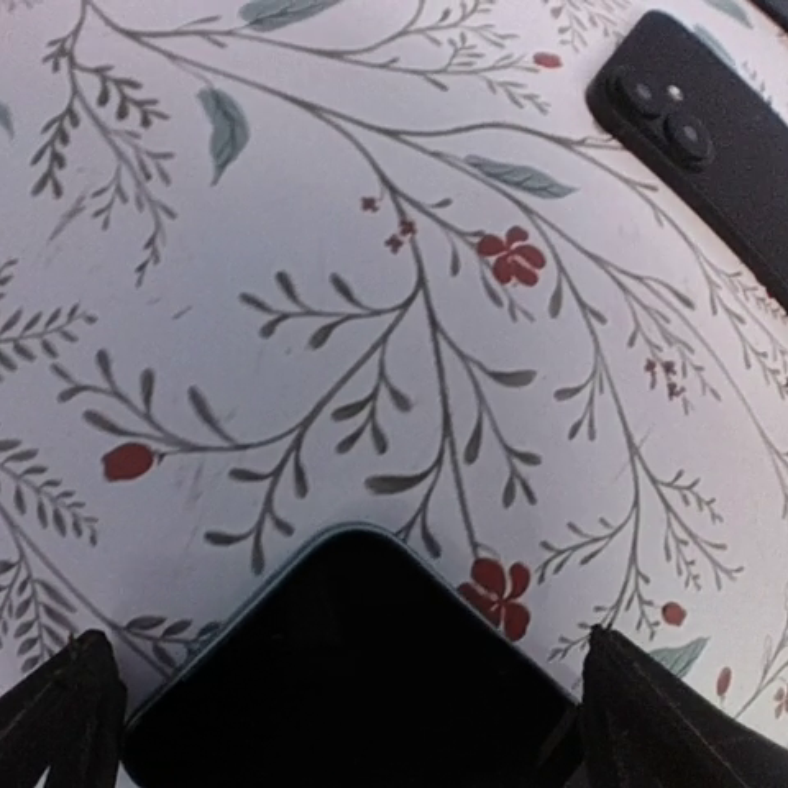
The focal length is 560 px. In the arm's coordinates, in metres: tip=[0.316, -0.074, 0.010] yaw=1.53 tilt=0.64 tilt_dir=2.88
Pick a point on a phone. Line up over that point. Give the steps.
Phone: at (355, 649)
Where the gripper would land: (348, 663)
Offset right in the image ~ 0.001 m
Offset up in the image ~ 0.003 m
Image right, in the arm's axes = (cos(yaw), sin(yaw)) = (cos(1.53), sin(1.53)) = (0.041, 0.999)
Image up, in the arm's axes = (-sin(yaw), cos(yaw)) = (-0.999, 0.041)
Move = offset right * image right + offset up * image up = 0.001 * (0.041, 0.999) + 0.003 * (-0.999, 0.041) = (-0.003, 0.001) m
Goal = tip + move = (0.316, -0.074) + (-0.003, 0.001) = (0.313, -0.073) m
Distance to move = sqrt((-0.003)**2 + 0.001**2) = 0.003 m
Already lined up (within 0.02 m)? 0.003 < 0.02, so yes
